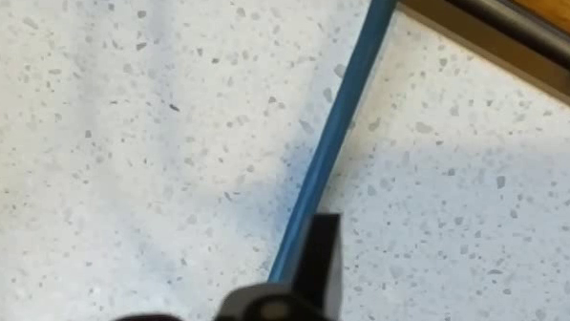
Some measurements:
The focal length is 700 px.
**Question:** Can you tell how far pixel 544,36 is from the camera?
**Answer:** About 30.8 centimeters

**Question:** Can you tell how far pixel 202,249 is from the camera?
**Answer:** About 29.4 centimeters

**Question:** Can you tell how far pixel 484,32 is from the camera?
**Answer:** About 31.8 centimeters

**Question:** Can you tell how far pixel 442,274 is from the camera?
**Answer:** About 27.8 centimeters

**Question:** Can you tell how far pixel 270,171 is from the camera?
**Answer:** About 27.8 centimeters

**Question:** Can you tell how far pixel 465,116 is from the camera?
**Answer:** About 25.7 centimeters

